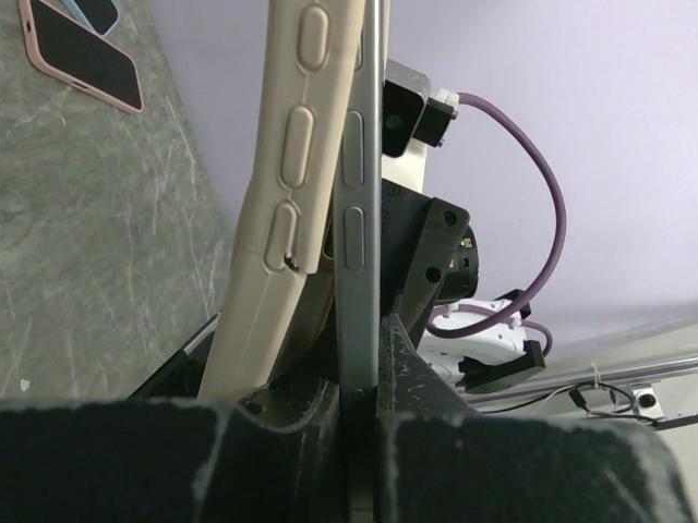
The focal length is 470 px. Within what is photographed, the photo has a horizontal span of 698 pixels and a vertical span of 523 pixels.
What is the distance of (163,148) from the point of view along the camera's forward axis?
0.658 metres

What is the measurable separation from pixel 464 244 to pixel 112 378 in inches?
14.85

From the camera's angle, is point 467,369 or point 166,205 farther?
point 166,205

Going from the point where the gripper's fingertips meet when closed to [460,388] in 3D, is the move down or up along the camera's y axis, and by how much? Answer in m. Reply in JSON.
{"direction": "down", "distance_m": 0.133}

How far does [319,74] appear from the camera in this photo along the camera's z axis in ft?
0.246

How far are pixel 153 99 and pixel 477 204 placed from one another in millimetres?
502

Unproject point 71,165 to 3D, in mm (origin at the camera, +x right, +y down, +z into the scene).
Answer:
(-279, -97, 498)

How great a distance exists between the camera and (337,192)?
0.084 metres

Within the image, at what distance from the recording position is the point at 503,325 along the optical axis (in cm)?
46.5

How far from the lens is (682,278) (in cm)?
80.2

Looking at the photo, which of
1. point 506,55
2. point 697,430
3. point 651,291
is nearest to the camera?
point 506,55

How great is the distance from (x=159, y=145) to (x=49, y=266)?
0.263m

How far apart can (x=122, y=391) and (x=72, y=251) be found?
0.485 feet

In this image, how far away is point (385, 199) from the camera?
0.244 meters

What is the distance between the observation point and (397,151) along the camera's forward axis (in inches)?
10.17

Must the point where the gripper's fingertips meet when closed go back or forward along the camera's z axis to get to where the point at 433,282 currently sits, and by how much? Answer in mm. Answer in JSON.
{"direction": "forward", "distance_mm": 72}

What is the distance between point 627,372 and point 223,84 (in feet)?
2.688

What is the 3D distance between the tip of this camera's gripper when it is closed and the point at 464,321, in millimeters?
311

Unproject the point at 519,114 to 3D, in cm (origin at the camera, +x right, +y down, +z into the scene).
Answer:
(26.8, -23.0, 71.7)

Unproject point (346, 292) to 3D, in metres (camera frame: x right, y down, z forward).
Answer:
(0.000, 0.006, 0.089)

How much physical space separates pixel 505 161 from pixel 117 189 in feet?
1.795

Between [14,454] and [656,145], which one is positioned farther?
[656,145]

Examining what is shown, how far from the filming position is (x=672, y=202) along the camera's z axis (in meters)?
0.754

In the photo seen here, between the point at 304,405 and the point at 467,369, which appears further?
the point at 467,369

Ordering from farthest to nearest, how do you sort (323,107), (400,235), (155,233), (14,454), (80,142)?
(155,233), (80,142), (400,235), (323,107), (14,454)

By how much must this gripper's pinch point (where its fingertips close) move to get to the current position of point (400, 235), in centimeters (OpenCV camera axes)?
(2.0, -3.1, 9.1)

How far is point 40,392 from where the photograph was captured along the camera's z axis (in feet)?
1.341
